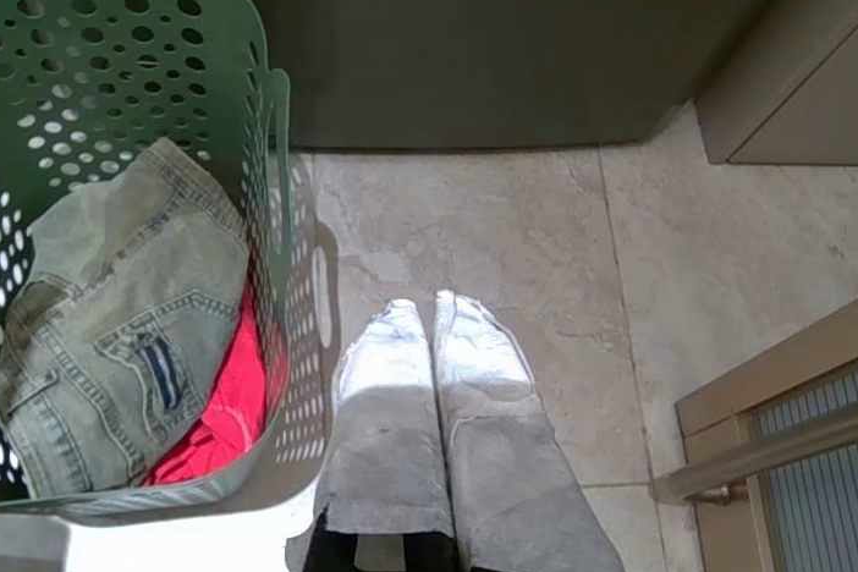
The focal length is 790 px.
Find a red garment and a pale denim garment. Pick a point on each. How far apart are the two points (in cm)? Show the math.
Red garment: at (226, 429), depth: about 69.8 cm
Pale denim garment: at (122, 313), depth: about 67.5 cm
Difference in the image plane: about 13.2 cm
Depth difference = 69.8 - 67.5 = 2.3 cm
Straight-line distance = sqrt(difference in the image plane^2 + depth difference^2) = sqrt(13.2^2 + 2.3^2) = 13.4 cm
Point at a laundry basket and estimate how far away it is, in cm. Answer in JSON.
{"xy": [47, 62], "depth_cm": 67.7}
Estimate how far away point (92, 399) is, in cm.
64.4
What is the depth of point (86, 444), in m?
0.630
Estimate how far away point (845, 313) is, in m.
0.631
